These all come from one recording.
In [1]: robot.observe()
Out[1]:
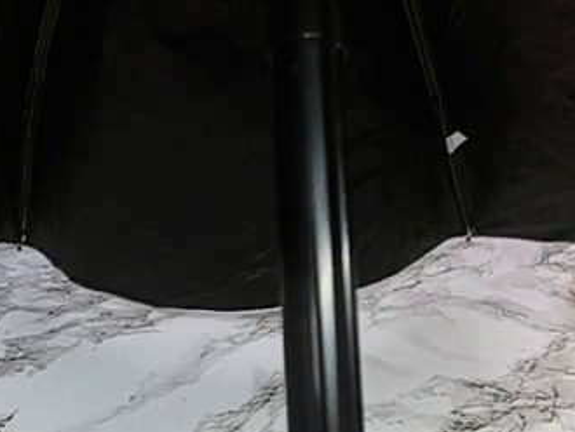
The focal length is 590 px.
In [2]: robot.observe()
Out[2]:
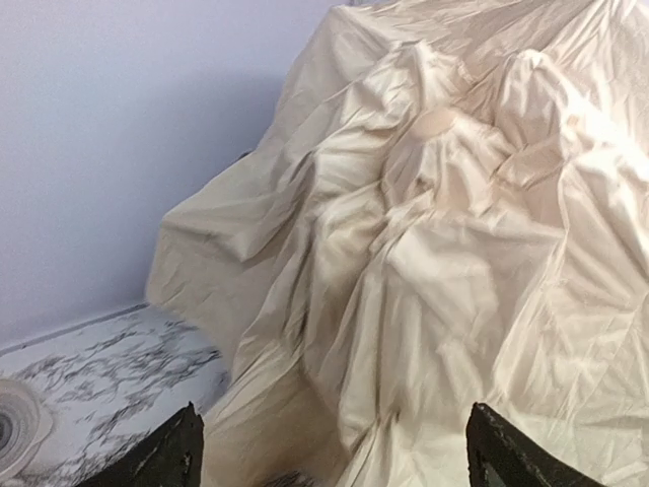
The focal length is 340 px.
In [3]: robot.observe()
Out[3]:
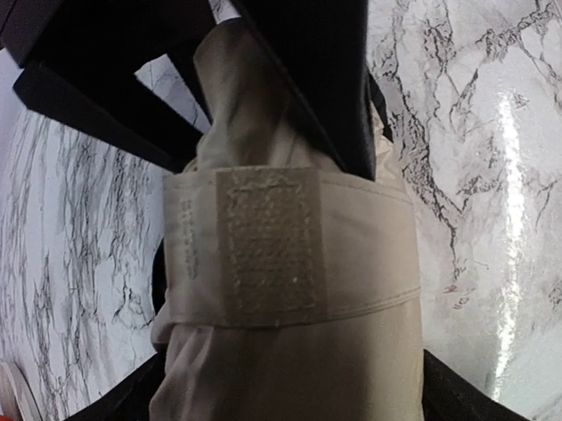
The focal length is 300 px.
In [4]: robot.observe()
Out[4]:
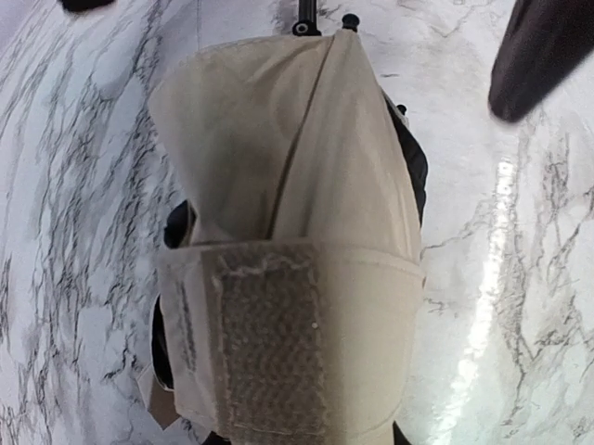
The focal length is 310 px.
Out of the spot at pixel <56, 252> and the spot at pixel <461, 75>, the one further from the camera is the spot at pixel <56, 252>.
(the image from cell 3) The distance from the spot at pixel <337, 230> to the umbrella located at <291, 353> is 1.0in.
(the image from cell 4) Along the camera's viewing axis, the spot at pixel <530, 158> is 4.3in out.
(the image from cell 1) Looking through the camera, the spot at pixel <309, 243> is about 2.5in away.
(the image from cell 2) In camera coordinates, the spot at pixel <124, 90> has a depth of 18.5in.
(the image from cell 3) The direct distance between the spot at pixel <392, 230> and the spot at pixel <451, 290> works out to 1.8in.
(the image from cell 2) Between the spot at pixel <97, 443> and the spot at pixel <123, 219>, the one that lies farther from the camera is the spot at pixel <123, 219>.
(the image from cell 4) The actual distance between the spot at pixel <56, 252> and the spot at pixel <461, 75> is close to 9.6in.
